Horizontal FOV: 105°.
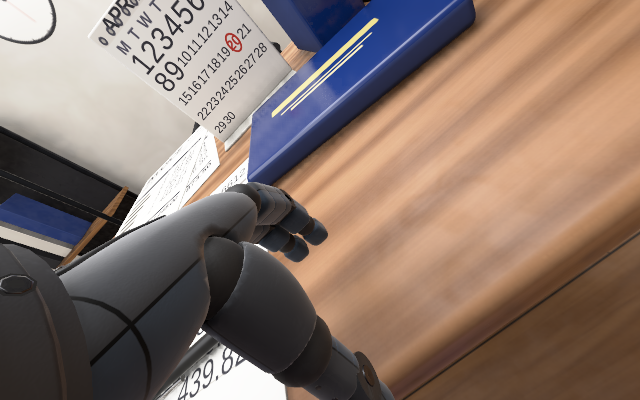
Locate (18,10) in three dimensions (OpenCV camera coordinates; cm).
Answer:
(-166.0, -104.4, 136.7)

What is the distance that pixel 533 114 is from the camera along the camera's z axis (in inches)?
6.99

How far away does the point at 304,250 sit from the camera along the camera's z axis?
0.583 ft

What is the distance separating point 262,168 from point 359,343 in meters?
0.252

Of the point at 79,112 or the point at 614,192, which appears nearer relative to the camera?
the point at 614,192

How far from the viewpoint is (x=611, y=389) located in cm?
53.6

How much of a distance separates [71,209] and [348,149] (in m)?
2.514

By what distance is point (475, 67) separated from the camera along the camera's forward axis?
0.238 m

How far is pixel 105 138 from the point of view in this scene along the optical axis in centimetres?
185.8

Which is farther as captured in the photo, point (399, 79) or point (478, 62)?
point (399, 79)

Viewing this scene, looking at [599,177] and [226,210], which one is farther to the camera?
[599,177]

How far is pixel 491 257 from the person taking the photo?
5.80 inches

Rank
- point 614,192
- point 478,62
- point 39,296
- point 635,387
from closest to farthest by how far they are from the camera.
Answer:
1. point 39,296
2. point 614,192
3. point 478,62
4. point 635,387

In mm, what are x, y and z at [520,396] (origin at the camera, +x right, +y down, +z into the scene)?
(494, 484, 611)

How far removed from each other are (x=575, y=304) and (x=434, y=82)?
2.485ft

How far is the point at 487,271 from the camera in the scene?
0.145 metres

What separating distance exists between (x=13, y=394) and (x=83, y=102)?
2.416 metres

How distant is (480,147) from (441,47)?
161 millimetres

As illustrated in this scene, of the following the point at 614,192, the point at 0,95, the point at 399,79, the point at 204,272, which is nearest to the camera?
the point at 204,272

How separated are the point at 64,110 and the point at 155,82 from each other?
6.049 feet

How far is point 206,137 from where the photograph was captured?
87.9 centimetres

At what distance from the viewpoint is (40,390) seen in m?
0.030

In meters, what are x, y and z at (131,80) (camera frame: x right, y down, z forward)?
(-1.312, -0.832, 1.728)
